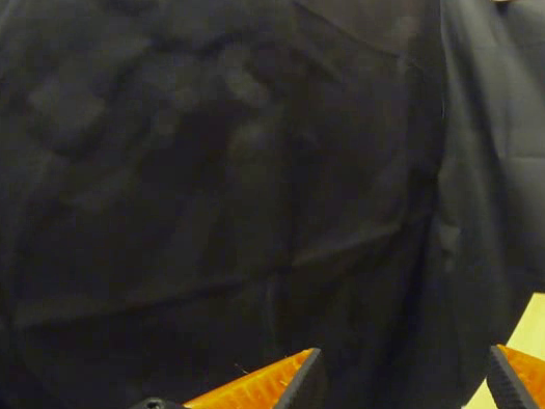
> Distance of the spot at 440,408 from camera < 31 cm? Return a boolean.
False
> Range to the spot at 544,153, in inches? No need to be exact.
23 in
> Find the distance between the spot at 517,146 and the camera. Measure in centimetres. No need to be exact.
65 cm
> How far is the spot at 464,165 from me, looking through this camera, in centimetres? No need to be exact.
75 cm
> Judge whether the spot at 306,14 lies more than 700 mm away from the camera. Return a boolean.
False
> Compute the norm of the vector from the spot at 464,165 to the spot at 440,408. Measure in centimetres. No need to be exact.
78 cm
